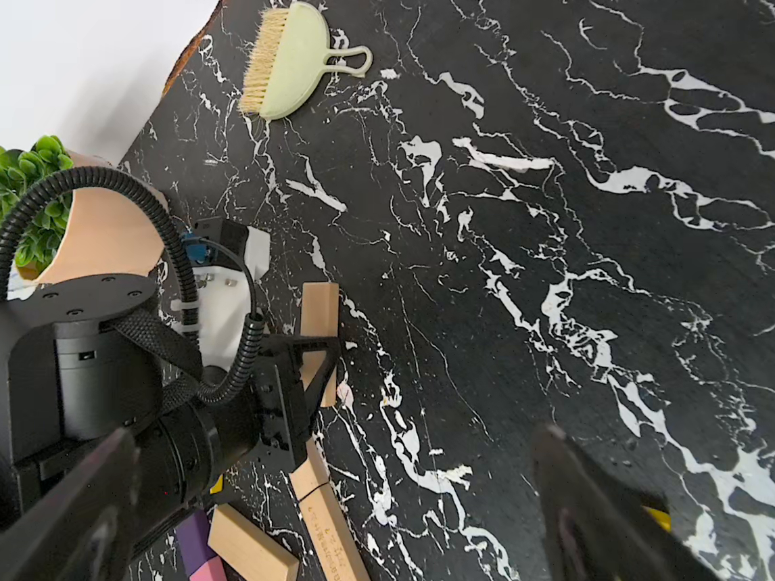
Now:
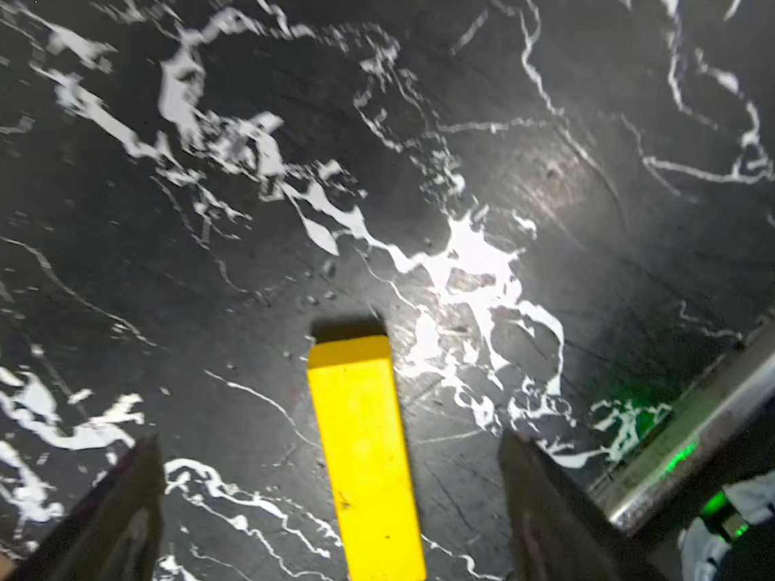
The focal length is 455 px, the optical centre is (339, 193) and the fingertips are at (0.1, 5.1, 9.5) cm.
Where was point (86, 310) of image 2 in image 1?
[459, 401]
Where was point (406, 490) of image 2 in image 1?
out of view
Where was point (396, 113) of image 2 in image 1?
[703, 360]
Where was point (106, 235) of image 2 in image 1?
[486, 363]
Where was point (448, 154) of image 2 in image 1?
[743, 401]
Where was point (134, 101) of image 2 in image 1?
[527, 298]
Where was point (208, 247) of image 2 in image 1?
[547, 394]
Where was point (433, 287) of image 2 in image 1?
[717, 494]
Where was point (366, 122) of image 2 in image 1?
[678, 358]
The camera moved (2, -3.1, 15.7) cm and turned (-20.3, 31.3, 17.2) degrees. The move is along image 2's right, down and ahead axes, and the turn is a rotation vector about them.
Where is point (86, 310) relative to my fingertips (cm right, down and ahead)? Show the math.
Same point in image 1: (459, 401)
Lens distortion: small
Corrected for the turn = (459, 401) rotated by (20.3, -31.3, -17.2) degrees = (234, 221)
Parallax in x = 234 - 86 = 148 px
Pixels from centre = 234 - 339 = -105 px
Depth = (focal length * move right - pixels from centre * move ahead) / parallax = (455 * 2 - (-105) * 15.7) / 148 = (910 - (-1648.5)) / 148 = 2558.5 / 148 = 17.3 cm
Right of the camera ~ -9.6 cm
Down from the camera ~ 4.1 cm
Offset = (right, down, depth) - fingertips = (-9.6, 4.1, 17.3) - (0.1, 5.1, 9.5) = (-9.7, -1.0, 7.8) cm
If I closed now, would that point be between the fingertips? no
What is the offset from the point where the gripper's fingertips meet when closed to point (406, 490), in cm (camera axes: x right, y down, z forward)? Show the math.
Same point in image 1: out of view, so can't triangulate
Estimated depth ~ 16.8 cm
Right of the camera ~ 2.5 cm
Down from the camera ~ 10.3 cm
Offset = (right, down, depth) - fingertips = (2.5, 10.3, 16.8) - (0.1, 5.1, 9.5) = (2.4, 5.2, 7.3) cm
If I closed now, would that point be between the fingertips? no
